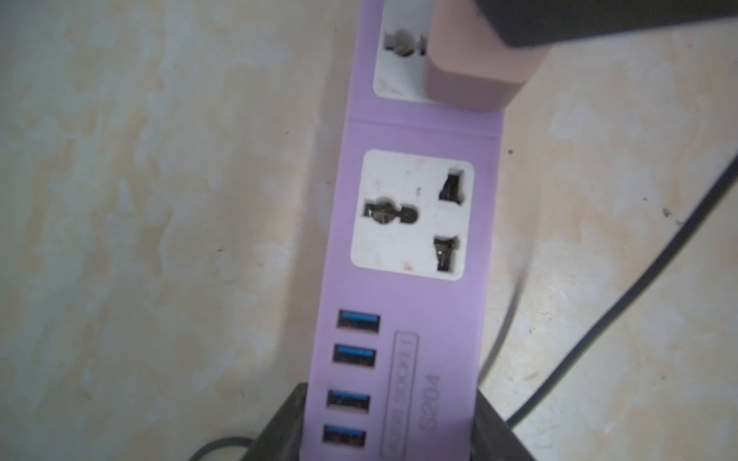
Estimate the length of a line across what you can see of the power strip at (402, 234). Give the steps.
Real size ≈ 4.3 cm
Endpoints: (330, 226), (490, 245)
Apparent size = √((490 - 330)² + (245 - 226)²) = 161 px
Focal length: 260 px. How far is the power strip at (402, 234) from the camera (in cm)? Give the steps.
Depth = focal length × real size / apparent size = 260 × 4.3 / 161 = 6.9 cm
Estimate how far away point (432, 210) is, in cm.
6.9
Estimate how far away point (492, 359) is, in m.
0.096
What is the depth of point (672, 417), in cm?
9.4
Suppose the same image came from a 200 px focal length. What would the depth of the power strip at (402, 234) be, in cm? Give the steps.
Depth = focal length × real size / apparent size = 200 × 4.3 / 161 = 5.3 cm
